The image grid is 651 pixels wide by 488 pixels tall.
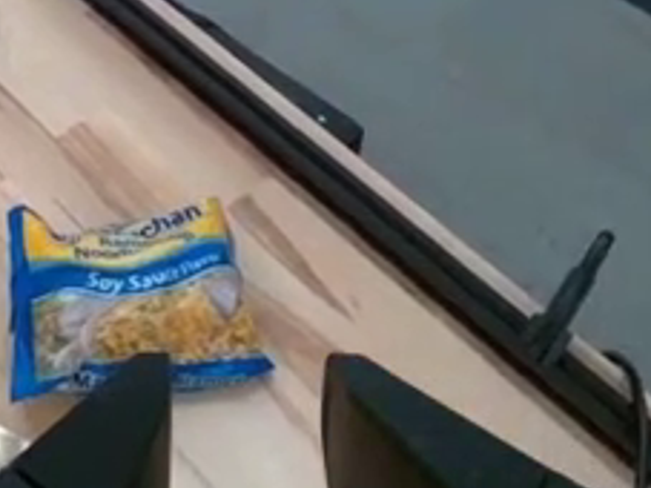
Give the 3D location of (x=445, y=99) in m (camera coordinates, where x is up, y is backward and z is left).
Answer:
(0.287, -1.903, -0.227)

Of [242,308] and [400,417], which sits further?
[242,308]

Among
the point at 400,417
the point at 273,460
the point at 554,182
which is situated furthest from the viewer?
the point at 554,182

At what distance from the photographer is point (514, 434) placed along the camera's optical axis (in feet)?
1.750

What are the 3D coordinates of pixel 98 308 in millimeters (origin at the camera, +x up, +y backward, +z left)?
(-35, -489, 122)

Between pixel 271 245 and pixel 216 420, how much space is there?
121 millimetres

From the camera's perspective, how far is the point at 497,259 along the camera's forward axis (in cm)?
169.1

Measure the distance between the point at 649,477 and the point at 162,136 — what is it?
35.0 cm

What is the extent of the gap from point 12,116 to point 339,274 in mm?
246

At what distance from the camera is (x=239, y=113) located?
2.058 ft

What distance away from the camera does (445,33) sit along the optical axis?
2.016 metres

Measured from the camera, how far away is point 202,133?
0.623 metres

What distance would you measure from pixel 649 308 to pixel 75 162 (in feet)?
4.253

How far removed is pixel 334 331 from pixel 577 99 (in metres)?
1.511

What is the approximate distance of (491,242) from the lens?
1713 millimetres

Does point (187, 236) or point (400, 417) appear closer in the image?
point (400, 417)

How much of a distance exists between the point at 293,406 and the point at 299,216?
5.08 inches

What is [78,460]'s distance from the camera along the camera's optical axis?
74 millimetres

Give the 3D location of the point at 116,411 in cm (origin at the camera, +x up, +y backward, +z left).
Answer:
(-1.6, -8.5, 2.0)

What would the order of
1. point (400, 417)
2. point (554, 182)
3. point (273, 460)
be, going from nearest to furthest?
point (400, 417) → point (273, 460) → point (554, 182)

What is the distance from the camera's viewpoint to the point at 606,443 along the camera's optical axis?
1.749 feet

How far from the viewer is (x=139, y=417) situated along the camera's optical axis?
84 millimetres
